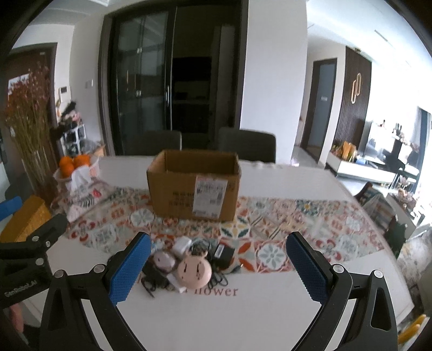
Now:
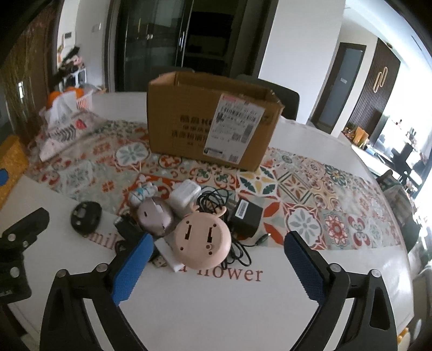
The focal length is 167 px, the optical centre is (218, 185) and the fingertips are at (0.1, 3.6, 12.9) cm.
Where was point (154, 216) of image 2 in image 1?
[164, 260]
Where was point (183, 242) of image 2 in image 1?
[183, 273]
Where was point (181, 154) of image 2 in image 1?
[177, 216]
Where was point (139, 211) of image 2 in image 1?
[155, 258]
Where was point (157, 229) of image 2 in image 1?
[167, 268]
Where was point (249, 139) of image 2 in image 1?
[222, 202]
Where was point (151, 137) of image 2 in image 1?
[154, 205]
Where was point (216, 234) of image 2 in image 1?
[201, 267]
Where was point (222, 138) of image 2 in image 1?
[203, 203]
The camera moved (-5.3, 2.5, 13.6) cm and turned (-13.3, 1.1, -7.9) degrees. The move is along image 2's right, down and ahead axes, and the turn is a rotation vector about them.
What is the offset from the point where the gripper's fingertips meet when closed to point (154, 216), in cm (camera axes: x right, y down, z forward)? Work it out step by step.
Match in image 1: (164, 260)
Lens distortion: too large to triangulate
Depth by eye: about 20.8 cm
Right of the camera: about -8.5 cm
Down from the camera: about 4.1 cm
From the fingertips = (right, down, depth) - fingertips = (-8.5, 4.1, 20.8) - (0.1, 3.6, 12.9) = (-8.6, 0.5, 7.9) cm
If I closed now, would that point be between the fingertips? no
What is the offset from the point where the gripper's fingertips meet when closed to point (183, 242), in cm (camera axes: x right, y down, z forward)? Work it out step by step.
Match in image 1: (183, 273)
Lens distortion: too large to triangulate
Depth by eye: about 18.2 cm
Right of the camera: about -4.0 cm
Down from the camera: about 6.5 cm
From the fingertips = (right, down, depth) - fingertips = (-4.0, 6.5, 18.2) - (0.1, 3.6, 12.9) = (-4.1, 2.9, 5.3) cm
If I closed now, would that point be between the fingertips? no
